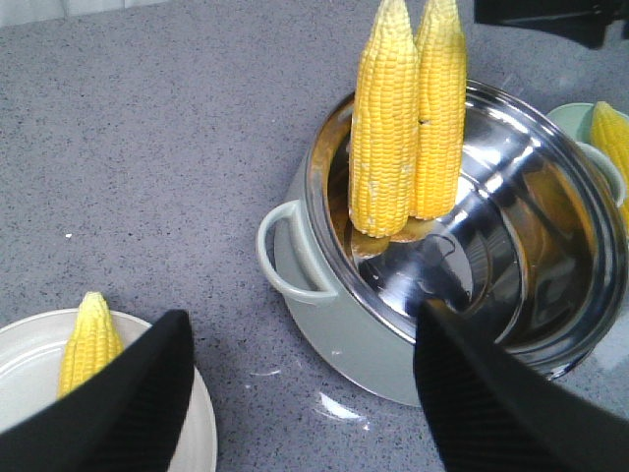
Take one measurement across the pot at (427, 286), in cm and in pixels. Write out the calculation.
Real size ≈ 26.0 cm
Endpoints: (364, 387), (538, 112)
Size in pixels = √((538 − 364)² + (387 − 112)²) = 325 px
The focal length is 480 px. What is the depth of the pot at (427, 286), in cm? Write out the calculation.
Distance = focal length × real size / size in pixels = 480 × 26.0 / 325 = 38.4 cm
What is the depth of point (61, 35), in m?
0.523
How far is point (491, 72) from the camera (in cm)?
63.3
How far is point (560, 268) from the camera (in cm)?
37.3
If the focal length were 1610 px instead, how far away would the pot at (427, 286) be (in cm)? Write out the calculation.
Distance = focal length × real size / size in pixels = 1610 × 26.0 / 325 = 128.8 cm
